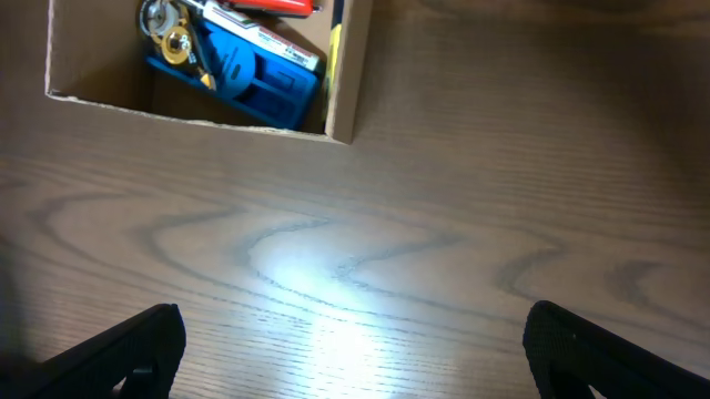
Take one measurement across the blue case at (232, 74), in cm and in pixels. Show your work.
True size ≈ 4.9 cm
Edge pixels: (221, 97), (249, 42)
Size in pixels = √((249 − 221)² + (97 − 42)²) = 62 px
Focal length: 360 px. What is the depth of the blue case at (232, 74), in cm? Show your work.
Depth = focal length × true size / size in pixels = 360 × 4.9 / 62 = 28.5 cm
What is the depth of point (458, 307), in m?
0.316
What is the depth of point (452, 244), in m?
0.311
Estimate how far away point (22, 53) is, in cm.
33.5
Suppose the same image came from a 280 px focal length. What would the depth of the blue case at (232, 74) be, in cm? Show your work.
Depth = focal length × true size / size in pixels = 280 × 4.9 / 62 = 22.1 cm
